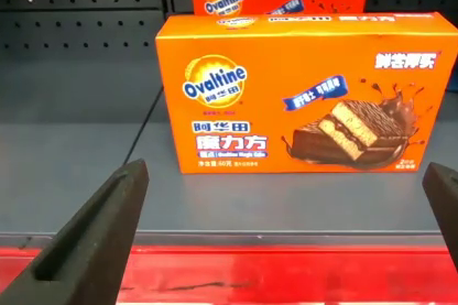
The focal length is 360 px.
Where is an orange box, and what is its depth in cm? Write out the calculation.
Location: (304, 94)
Endpoints: (166, 94), (444, 92)
Apparent size = sqrt((444 - 166)**2 + (94 - 92)**2) = 278 px
Physical size ~ 18.4 cm
Distance from the camera = focal length * physical size / apparent size = 360 * 18.4 / 278 = 23.8 cm
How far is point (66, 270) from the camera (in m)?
0.077
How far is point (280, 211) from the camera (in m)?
0.248
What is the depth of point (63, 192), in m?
0.270
